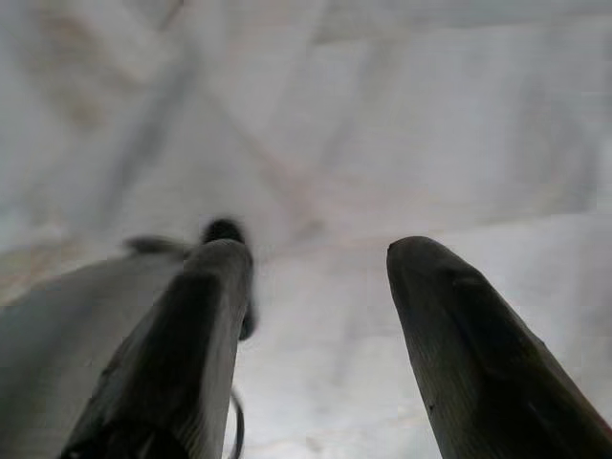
[request] Tell me how far into the scene the spot at column 410, row 321 sits, measured from the camera. Answer in a sentence.
[reply] The spot at column 410, row 321 is at a depth of 8.6 centimetres.
[request] The spot at column 526, row 157: less than 39 centimetres from camera? Reply YES or NO.
[reply] NO
[request] How much distance separates the camera from the spot at column 335, row 336? Answer in a sentence.
[reply] The spot at column 335, row 336 appears at a camera distance of 63.6 centimetres.
[request] depth check: the spot at column 565, row 159 beyond the spot at column 258, row 441? Reply YES or NO.
[reply] YES
[request] Which of the spot at column 589, row 86 or the spot at column 412, row 352 is the shorter distance from the camera? Answer in a sentence.
[reply] The nearer to the camera, of the spot at column 589, row 86 and the spot at column 412, row 352, is the spot at column 412, row 352.
[request] distance the spot at column 565, row 159 and the spot at column 412, row 352
Answer in a sentence.
[reply] The real-world distance between the spot at column 565, row 159 and the spot at column 412, row 352 is approximately 84.5 centimetres.
